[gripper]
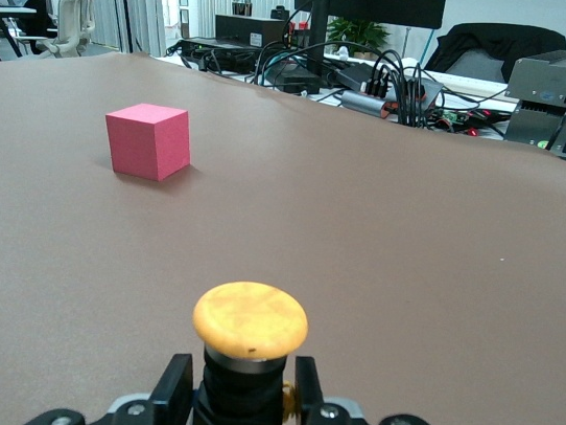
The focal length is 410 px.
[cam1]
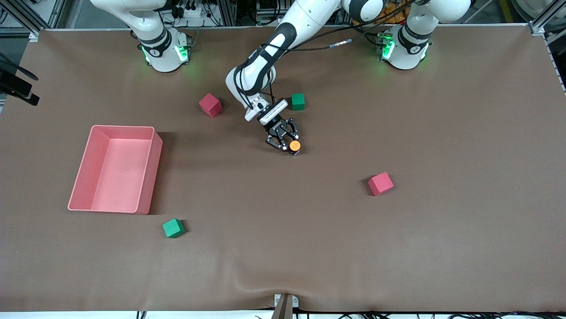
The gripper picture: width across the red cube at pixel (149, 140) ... 8 cm
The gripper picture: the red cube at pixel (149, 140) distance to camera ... 39 cm
